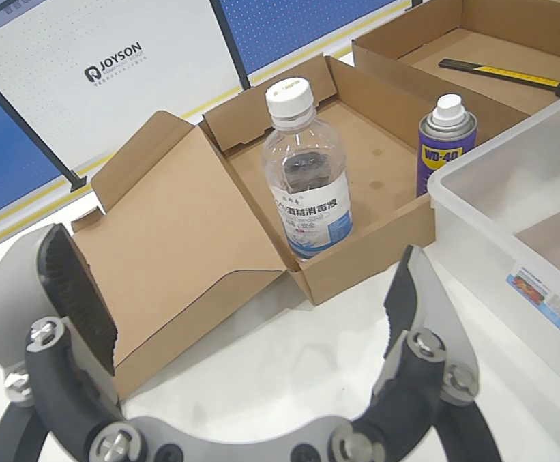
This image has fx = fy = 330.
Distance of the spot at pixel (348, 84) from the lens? It's 47.9 cm away.
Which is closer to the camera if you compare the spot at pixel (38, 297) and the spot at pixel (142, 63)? The spot at pixel (38, 297) is nearer the lens.
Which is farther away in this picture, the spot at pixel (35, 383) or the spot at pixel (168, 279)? That's the spot at pixel (168, 279).
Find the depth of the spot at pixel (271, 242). About 29.1 cm.
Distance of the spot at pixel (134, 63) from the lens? Somewhere near 204.6 cm.
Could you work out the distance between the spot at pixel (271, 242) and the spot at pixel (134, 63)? Around 229.8 cm.
